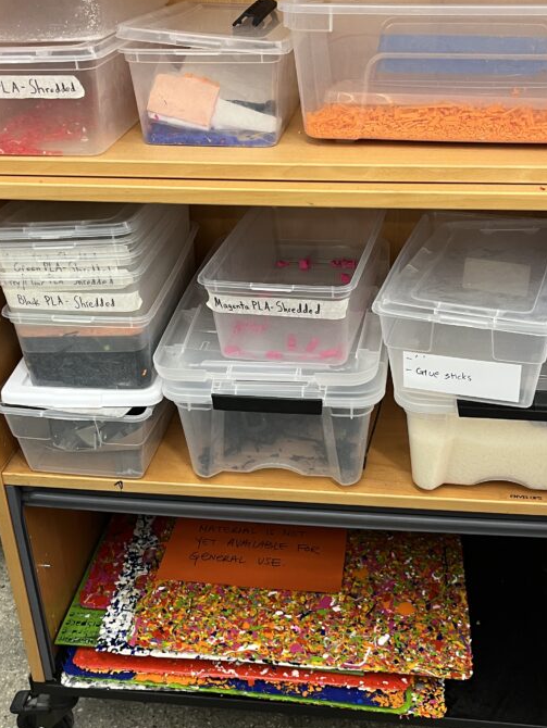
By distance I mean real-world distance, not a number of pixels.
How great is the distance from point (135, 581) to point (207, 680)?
212 mm

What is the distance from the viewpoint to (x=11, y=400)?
1.08 m

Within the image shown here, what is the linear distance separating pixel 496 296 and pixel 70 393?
56cm

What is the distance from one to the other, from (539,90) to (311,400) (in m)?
0.46

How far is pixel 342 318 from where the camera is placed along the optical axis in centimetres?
103

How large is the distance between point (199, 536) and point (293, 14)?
89 cm

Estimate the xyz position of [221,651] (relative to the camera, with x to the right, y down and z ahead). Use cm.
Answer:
(-8, 42, 124)

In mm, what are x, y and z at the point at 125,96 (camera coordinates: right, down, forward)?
(-184, -335, 1018)

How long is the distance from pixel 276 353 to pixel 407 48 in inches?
16.2

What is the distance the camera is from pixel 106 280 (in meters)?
1.03

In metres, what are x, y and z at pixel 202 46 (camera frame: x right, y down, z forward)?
(-0.08, -0.37, 0.93)

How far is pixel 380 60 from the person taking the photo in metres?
0.92

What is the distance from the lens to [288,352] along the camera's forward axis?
3.54 ft

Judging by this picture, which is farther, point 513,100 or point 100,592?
point 100,592

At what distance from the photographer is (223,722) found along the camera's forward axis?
138 centimetres

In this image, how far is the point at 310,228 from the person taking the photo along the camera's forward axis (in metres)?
1.29

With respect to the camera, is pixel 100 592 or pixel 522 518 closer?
pixel 522 518

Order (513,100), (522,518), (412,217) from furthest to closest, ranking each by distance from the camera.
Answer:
(412,217) > (522,518) > (513,100)

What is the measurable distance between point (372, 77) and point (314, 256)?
370mm

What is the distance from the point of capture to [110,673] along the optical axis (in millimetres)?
1275

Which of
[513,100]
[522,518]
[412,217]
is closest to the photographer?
[513,100]

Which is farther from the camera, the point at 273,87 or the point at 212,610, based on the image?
the point at 212,610

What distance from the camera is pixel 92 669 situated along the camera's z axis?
1274mm
